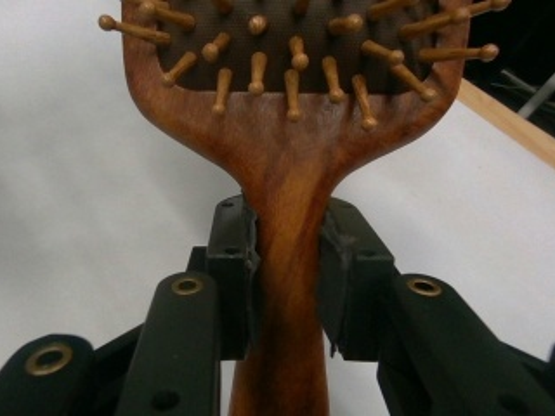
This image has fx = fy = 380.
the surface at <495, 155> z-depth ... 13.8in
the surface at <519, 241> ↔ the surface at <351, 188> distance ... 5.0in
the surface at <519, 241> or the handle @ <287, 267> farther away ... the surface at <519, 241>
